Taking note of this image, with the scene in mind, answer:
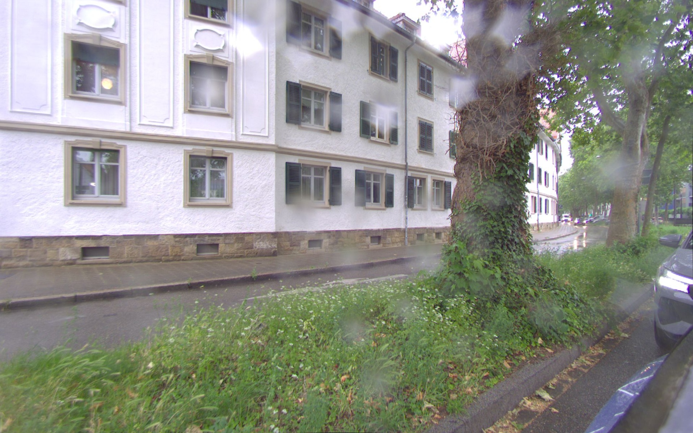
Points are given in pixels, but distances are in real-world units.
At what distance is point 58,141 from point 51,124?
0.48 metres

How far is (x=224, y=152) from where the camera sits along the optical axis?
12.1 m

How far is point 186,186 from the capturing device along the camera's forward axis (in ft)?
38.2

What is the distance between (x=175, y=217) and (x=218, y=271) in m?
3.10

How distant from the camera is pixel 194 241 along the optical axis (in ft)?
38.1

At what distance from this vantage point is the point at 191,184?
39.4 ft

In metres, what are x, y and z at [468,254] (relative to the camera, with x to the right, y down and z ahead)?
(1.44, 0.46, 4.08)

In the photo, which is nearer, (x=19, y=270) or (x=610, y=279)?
(x=610, y=279)

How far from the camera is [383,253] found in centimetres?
1377

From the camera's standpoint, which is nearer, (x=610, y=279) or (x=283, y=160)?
(x=610, y=279)

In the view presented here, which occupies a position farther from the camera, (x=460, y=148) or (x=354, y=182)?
(x=354, y=182)

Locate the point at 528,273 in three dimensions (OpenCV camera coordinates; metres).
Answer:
(4.05, 1.27, 7.78)

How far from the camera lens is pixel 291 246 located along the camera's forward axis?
44.0ft

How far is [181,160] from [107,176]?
2284mm

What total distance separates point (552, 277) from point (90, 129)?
12.4 meters

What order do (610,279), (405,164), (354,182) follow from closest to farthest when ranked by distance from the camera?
(610,279) → (354,182) → (405,164)

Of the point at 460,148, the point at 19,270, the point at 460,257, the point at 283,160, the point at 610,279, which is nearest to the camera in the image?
the point at 460,257

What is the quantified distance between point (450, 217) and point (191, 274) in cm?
675

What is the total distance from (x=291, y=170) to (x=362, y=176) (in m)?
3.51

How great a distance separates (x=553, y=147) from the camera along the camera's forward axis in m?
42.0

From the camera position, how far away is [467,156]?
497 centimetres

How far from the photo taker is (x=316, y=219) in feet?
46.4

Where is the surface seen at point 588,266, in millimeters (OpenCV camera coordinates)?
(5010, 1050, 7290)
